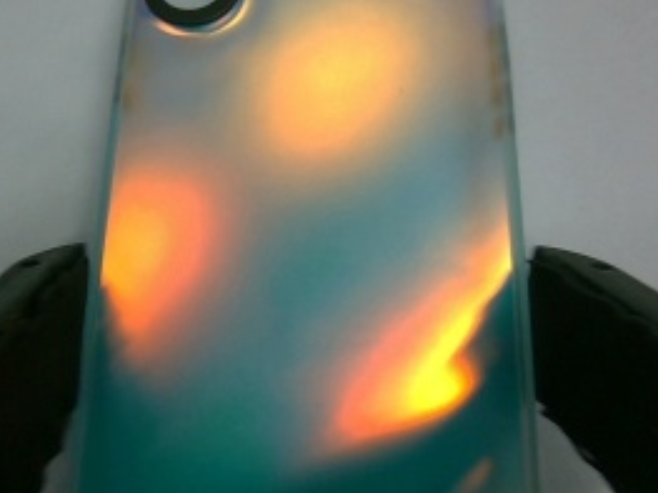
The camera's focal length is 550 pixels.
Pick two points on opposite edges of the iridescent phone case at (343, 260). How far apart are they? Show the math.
True span: about 6.7 cm
Endpoints: (103, 260), (521, 260)
Span in the image = 521 - 103 = 418 px
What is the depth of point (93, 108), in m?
0.113
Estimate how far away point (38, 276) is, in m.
0.079
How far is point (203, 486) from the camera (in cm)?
7.8
